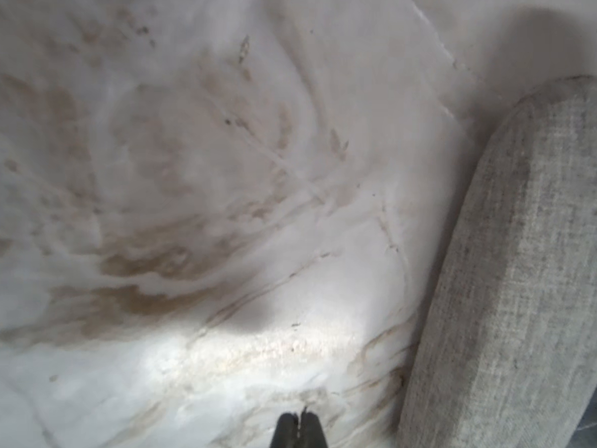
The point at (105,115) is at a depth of 8.2 centimetres.
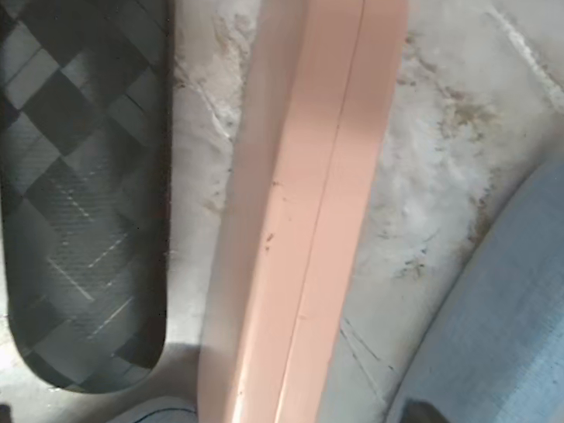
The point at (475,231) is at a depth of 24.9 centimetres.
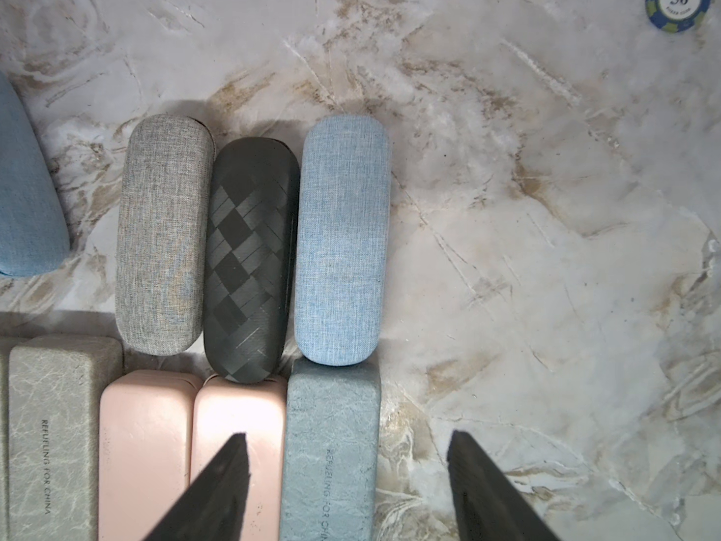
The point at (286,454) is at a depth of 23.1 centimetres.
